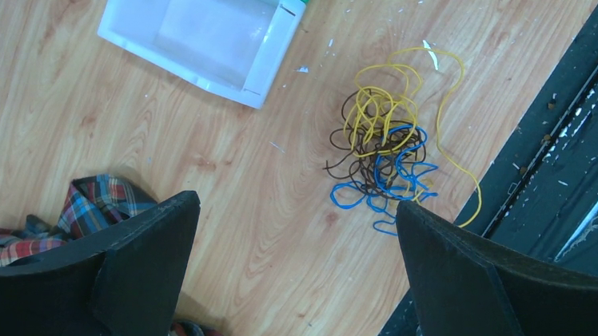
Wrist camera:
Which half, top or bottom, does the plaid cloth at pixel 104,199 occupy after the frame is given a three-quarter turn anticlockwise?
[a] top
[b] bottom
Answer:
[a] top
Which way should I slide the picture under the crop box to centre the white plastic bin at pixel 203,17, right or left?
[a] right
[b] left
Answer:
[a] right
